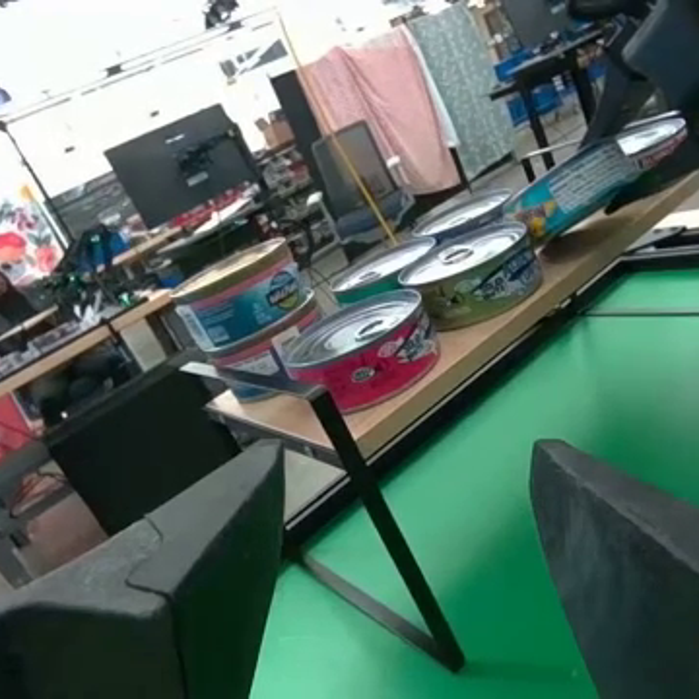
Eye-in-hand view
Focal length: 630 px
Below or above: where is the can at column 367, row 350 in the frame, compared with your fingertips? Above.
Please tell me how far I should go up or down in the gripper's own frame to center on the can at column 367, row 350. 2.0 inches down.
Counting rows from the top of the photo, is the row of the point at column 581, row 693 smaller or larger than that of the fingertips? Larger.
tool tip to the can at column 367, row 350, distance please About 8.2 inches.
